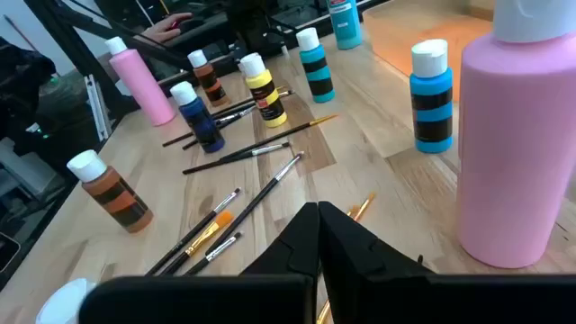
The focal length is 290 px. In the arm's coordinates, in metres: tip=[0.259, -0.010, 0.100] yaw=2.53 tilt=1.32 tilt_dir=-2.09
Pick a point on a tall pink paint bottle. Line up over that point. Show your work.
Tall pink paint bottle: at (518, 61)
Where the gripper would land: below the picture
Offset right in the picture: about 0.089 m
Offset up in the picture: about 0.039 m
Picture right, in the arm's axes = (cos(yaw), sin(yaw)) = (cos(2.53), sin(2.53)) = (-0.819, 0.574)
Picture up, in the arm's axes = (-sin(yaw), cos(yaw)) = (-0.574, -0.819)
Move = offset right * picture right + offset up * picture up = 0.089 * (-0.819, 0.574) + 0.039 * (-0.574, -0.819) = (-0.095, 0.019) m
New position = tip + move = (0.259, -0.010) + (-0.095, 0.019) = (0.164, 0.009) m
Length of the move = sqrt((-0.095)^2 + 0.019^2) = 0.097 m
Lined up before the move (within 0.02 m)? 0.097 >= 0.02, so no
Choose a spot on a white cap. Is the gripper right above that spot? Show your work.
White cap: at (430, 49)
Where the gripper would land: below the picture
Offset right in the picture: about 0.096 m
Offset up in the picture: about 0.160 m
Picture right, in the arm's axes = (cos(yaw), sin(yaw)) = (cos(2.53), sin(2.53)) = (-0.819, 0.574)
Picture up, in the arm's axes = (-sin(yaw), cos(yaw)) = (-0.574, -0.819)
Move = offset right * picture right + offset up * picture up = 0.096 * (-0.819, 0.574) + 0.160 * (-0.574, -0.819) = (-0.170, -0.076) m
New position = tip + move = (0.259, -0.010) + (-0.170, -0.076) = (0.089, -0.086) m
Length of the move = sqrt((-0.170)^2 + (-0.076)^2) = 0.186 m
Lined up (within 0.02 m)? 0.186 >= 0.02, so no
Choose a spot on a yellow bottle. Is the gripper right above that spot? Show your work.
Yellow bottle: at (258, 76)
Where the gripper would land: below the picture
Offset right in the picture: about -0.070 m
Offset up in the picture: about 0.282 m
Picture right, in the arm's axes = (cos(yaw), sin(yaw)) = (cos(2.53), sin(2.53)) = (-0.819, 0.574)
Picture up, in the arm's axes = (-sin(yaw), cos(yaw)) = (-0.574, -0.819)
Move = offset right * picture right + offset up * picture up = -0.070 * (-0.819, 0.574) + 0.282 * (-0.574, -0.819) = (-0.105, -0.271) m
New position = tip + move = (0.259, -0.010) + (-0.105, -0.271) = (0.154, -0.281) m
Length of the move = sqrt((-0.105)^2 + (-0.271)^2) = 0.291 m
Lined up (within 0.02 m)? 0.291 >= 0.02, so no
